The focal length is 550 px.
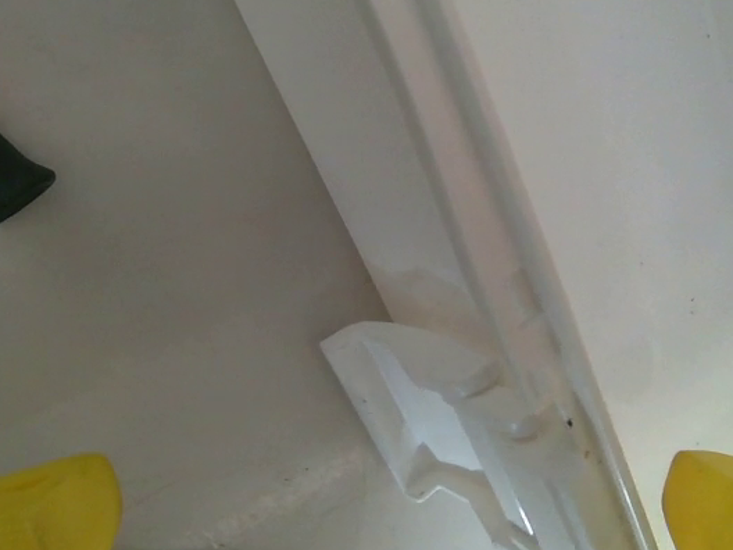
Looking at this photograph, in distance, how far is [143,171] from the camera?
0.112 meters

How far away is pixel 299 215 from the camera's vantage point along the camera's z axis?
126 mm

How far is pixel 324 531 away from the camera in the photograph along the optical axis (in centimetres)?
14.0

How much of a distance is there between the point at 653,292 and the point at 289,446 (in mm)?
123

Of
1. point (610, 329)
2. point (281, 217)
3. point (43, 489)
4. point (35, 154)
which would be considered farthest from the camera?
point (610, 329)

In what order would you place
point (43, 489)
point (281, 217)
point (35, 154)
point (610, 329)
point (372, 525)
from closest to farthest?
point (43, 489), point (35, 154), point (281, 217), point (372, 525), point (610, 329)

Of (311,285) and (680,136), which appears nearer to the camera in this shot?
(311,285)

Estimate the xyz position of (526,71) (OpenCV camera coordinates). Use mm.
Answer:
(42, -54, 143)

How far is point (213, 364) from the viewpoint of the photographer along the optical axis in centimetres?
12.3

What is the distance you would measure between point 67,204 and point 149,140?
2.0 cm

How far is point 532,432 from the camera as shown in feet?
0.283

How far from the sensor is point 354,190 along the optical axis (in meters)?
0.121

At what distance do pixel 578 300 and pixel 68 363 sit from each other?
0.436 ft

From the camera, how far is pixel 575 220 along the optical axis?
15.6cm

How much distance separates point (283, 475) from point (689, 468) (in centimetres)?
8.8

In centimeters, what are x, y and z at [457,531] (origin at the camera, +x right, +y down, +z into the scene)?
(2.6, 7.5, 15.7)

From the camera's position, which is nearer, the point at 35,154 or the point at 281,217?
the point at 35,154

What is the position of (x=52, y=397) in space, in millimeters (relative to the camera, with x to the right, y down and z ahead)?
(-63, 25, 111)

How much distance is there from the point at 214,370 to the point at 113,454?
0.088 feet

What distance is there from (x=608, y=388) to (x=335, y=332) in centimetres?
9.5

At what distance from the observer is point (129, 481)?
0.119 m

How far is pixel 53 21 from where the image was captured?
0.337 ft
